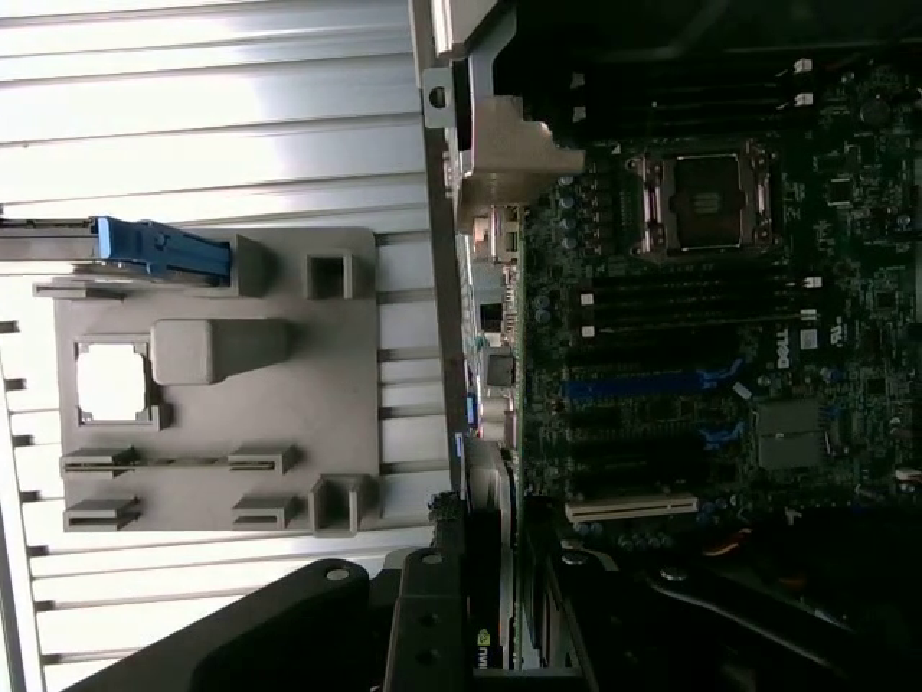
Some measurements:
Operator: What gripper opening do I need for the processor socket @ (x=706, y=195)?
Robot: 84 mm
